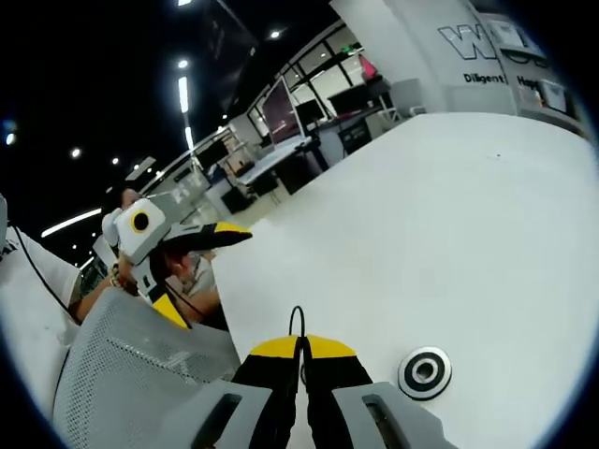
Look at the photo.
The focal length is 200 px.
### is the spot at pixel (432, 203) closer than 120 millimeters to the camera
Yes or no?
no

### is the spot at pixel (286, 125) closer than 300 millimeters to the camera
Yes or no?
no

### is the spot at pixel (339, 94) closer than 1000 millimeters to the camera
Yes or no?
no

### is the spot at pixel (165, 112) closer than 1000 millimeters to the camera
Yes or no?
no

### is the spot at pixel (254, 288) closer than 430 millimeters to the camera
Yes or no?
yes

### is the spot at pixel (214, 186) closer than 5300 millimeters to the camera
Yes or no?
yes

